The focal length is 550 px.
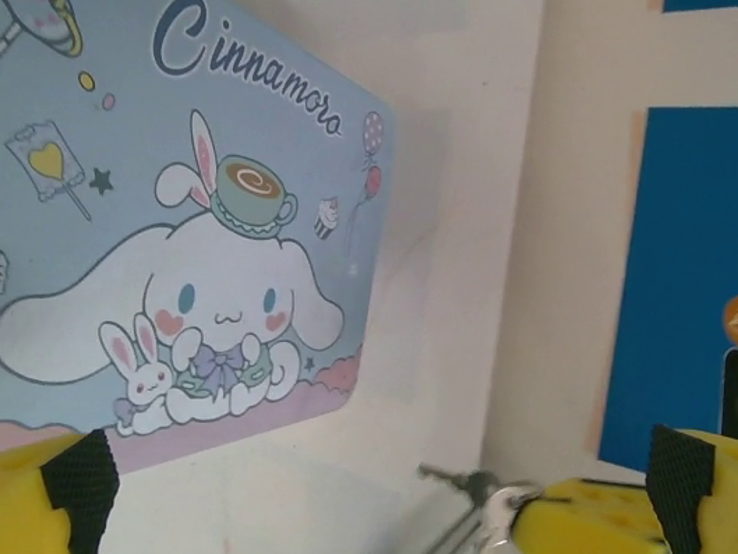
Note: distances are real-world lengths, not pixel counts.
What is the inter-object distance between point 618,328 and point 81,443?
2.124ft

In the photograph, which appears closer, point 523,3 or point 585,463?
point 523,3

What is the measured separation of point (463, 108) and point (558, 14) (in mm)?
308

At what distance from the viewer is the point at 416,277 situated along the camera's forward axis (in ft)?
1.467

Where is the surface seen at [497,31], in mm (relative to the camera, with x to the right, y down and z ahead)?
(124, -238, 520)

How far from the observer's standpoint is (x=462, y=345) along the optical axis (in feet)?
1.846

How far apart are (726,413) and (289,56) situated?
204mm

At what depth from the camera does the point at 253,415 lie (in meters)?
0.181

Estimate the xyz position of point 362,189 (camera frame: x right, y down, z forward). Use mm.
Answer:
(-3, -35, 216)

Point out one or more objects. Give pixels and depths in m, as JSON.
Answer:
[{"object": "tin", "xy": [271, 102], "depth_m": 0.166}]

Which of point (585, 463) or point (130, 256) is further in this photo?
point (585, 463)

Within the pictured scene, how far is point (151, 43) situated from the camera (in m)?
0.128

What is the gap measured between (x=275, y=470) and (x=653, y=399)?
0.482 metres

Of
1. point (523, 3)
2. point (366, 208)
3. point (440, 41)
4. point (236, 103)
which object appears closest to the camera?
point (236, 103)

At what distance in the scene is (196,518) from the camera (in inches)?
10.71

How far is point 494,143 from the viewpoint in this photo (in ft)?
1.829

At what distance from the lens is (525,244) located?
2.259ft

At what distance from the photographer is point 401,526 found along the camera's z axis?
49.5 cm
